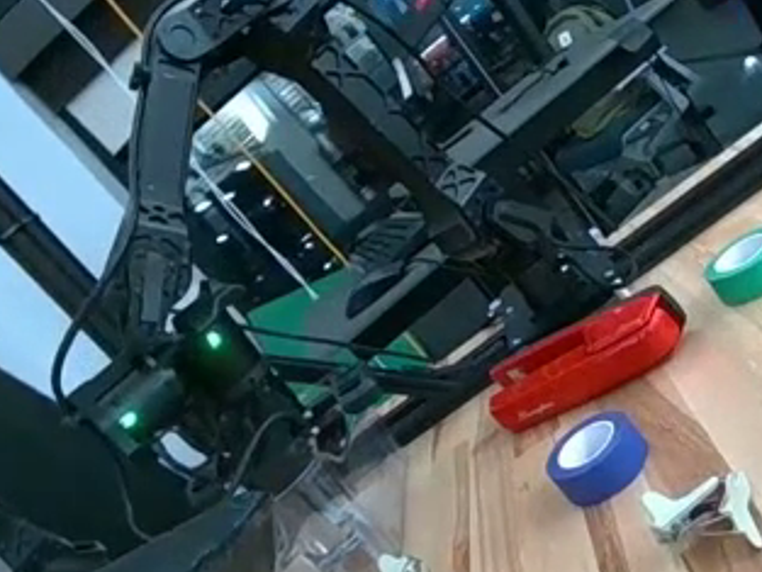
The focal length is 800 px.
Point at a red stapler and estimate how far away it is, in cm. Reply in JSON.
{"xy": [604, 349], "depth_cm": 58.5}
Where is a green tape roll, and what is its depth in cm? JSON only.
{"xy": [751, 266], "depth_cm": 54.9}
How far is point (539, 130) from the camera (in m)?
1.16
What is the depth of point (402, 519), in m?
0.67
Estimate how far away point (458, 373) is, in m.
0.79
